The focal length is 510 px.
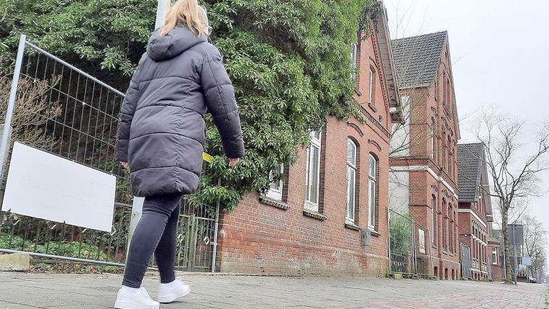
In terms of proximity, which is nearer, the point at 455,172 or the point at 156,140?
the point at 156,140

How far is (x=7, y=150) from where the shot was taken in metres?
5.09

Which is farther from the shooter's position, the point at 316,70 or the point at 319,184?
the point at 319,184

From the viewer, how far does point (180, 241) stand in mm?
7896

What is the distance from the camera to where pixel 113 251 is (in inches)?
272

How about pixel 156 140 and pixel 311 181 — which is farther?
pixel 311 181

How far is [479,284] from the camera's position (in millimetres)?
20604

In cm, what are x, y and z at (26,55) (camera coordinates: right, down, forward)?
(-310, -123, 623)

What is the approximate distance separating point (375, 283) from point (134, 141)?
806 cm

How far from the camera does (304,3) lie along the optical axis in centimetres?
949

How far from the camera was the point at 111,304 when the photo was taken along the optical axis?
11.0ft

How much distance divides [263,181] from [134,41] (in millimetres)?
3425

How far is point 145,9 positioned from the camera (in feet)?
30.0

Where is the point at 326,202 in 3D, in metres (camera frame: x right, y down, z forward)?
(1.32, 1.23, 13.01)

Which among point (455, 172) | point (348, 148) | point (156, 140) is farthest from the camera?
point (455, 172)

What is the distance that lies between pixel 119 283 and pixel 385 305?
271 centimetres

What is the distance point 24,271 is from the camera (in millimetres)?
5021

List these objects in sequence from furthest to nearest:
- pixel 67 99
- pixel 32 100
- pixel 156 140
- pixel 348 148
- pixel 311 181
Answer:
pixel 348 148
pixel 311 181
pixel 32 100
pixel 67 99
pixel 156 140

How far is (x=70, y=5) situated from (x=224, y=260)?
6.00 meters

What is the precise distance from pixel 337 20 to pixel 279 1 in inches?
76.5

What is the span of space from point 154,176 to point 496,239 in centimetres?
7011

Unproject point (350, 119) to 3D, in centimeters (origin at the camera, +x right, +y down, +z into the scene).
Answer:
(219, -100, 1477)

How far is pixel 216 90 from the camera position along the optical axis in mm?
3247
